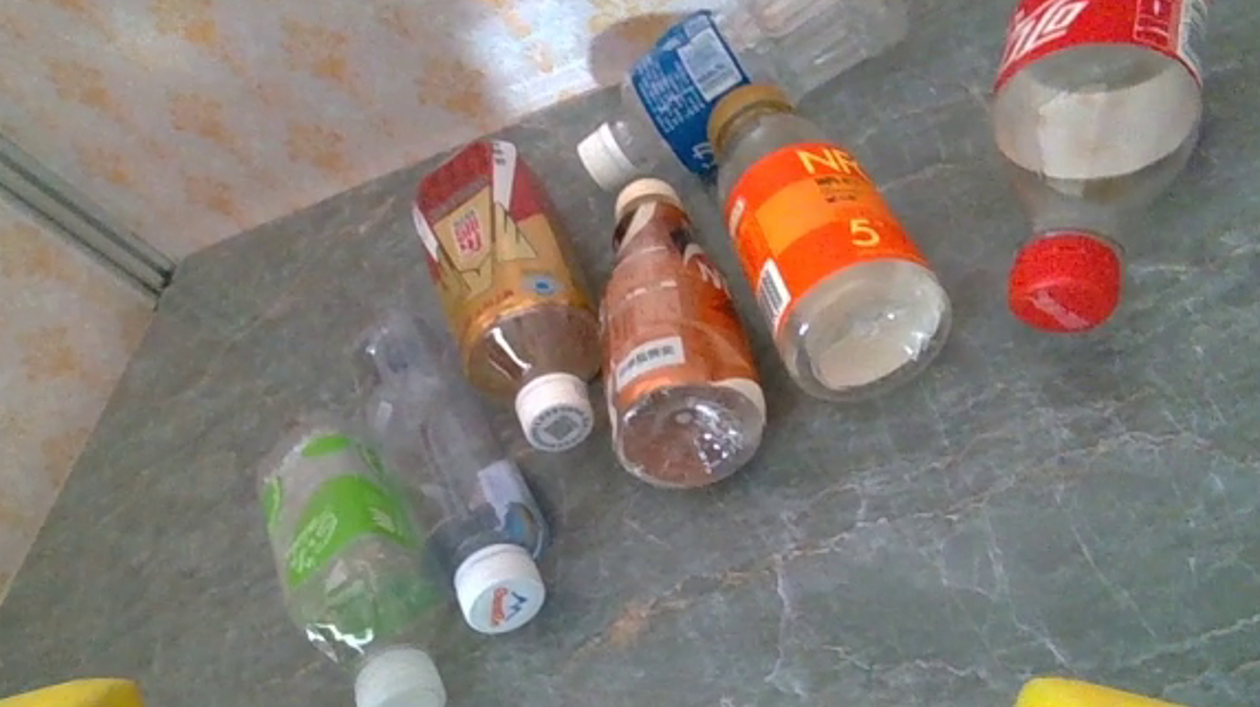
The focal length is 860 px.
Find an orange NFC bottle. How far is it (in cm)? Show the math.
Pixel: (853, 298)
Edges: (747, 272), (885, 203)
Size in pixels = √((885 - 747)² + (272 - 203)²) = 154 px
Real size ≈ 5.3 cm
Distance = focal length · real size / size in pixels = 860 · 5.3 / 154 = 29.6 cm
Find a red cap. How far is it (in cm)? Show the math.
Pixel: (1062, 287)
Edges: (1065, 234), (1065, 331)
Size in pixels = 331 - 234 = 97 px
Real size ≈ 3.0 cm
Distance = focal length · real size / size in pixels = 860 · 3.0 / 97 = 26.6 cm
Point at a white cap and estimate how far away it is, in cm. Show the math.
Pixel: (501, 584)
Edges: (480, 552), (517, 627)
Size in pixels = √((517 - 480)² + (627 - 552)²) = 84 px
Real size ≈ 3.3 cm
Distance = focal length · real size / size in pixels = 860 · 3.3 / 84 = 33.8 cm
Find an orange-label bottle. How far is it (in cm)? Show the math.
Pixel: (809, 216)
Edges: (740, 257), (878, 194)
Size in pixels = √((878 - 740)² + (257 - 194)²) = 152 px
Real size ≈ 5.3 cm
Distance = focal length · real size / size in pixels = 860 · 5.3 / 152 = 30.0 cm
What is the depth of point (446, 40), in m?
0.548
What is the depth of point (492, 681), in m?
0.346
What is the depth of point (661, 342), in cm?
30.3
